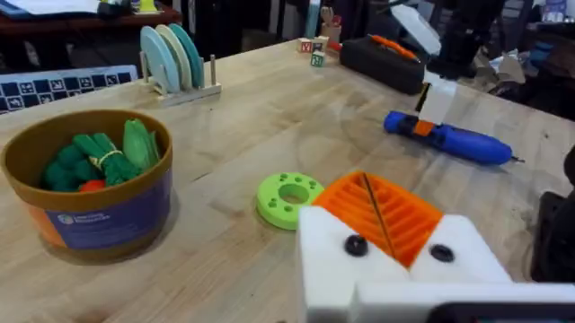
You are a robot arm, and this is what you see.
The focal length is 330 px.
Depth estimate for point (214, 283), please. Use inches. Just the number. 12.3
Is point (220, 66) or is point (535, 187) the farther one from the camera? point (220, 66)
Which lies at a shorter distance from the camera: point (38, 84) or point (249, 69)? point (249, 69)
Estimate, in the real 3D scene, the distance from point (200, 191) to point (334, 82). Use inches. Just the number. 18.9
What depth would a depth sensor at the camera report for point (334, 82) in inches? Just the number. 30.4
